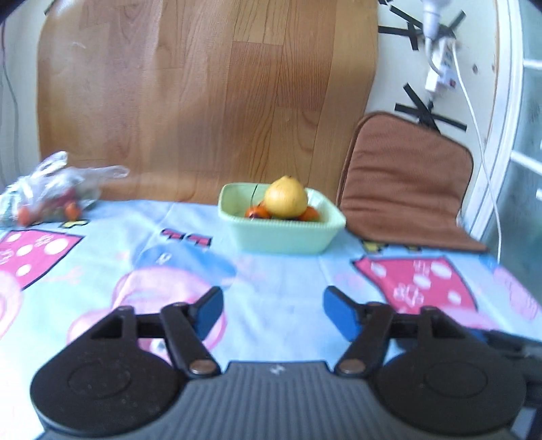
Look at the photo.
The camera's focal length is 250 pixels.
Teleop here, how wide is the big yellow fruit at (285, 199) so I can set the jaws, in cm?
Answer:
6.1 cm
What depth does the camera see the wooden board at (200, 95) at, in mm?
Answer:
400 mm
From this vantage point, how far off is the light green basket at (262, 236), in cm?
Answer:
31.7 cm
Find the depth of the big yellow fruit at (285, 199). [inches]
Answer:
13.8 in
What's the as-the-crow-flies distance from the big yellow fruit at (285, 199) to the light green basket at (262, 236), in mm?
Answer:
67 mm
